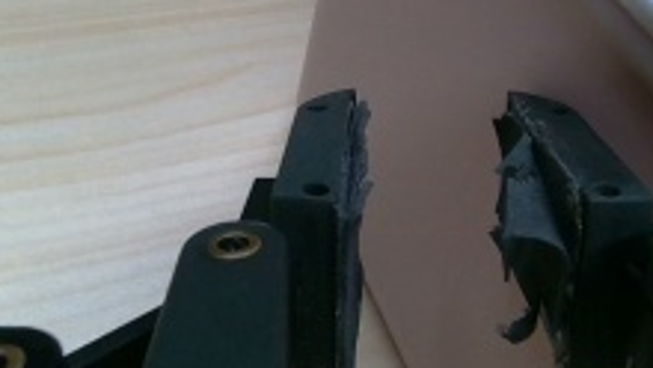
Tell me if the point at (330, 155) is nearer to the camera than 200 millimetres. Yes
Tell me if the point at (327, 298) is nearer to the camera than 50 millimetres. No
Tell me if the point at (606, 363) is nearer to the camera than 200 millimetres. Yes
